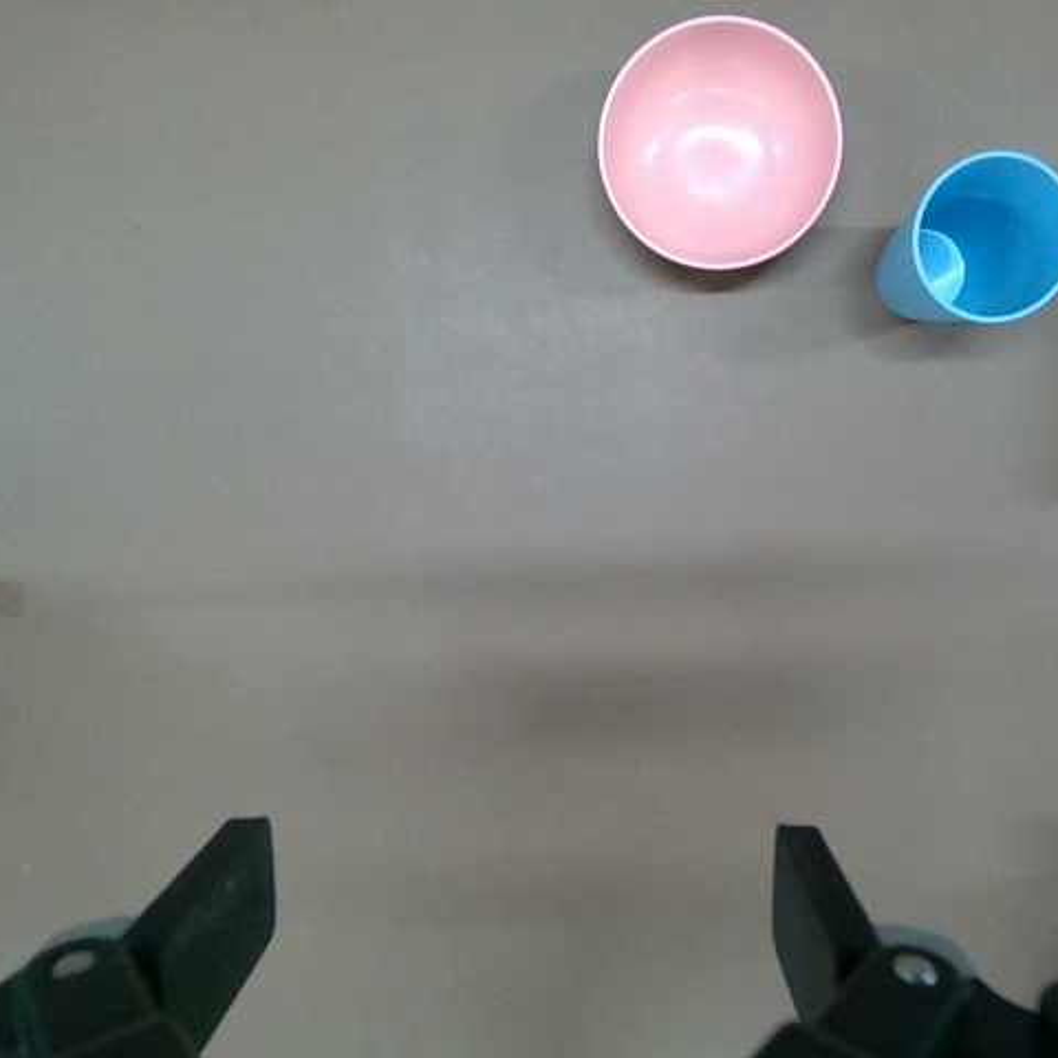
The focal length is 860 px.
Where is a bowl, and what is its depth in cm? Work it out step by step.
Pixel: (721, 120)
Edge pixels: (598, 143), (840, 143)
Apparent span = 840 - 598 = 242 px
Real span ≈ 13.6 cm
Depth = focal length · real span / apparent span = 860 · 13.6 / 242 = 48.3 cm
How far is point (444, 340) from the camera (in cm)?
54.1
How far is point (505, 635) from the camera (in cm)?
56.2
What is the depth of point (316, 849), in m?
0.584
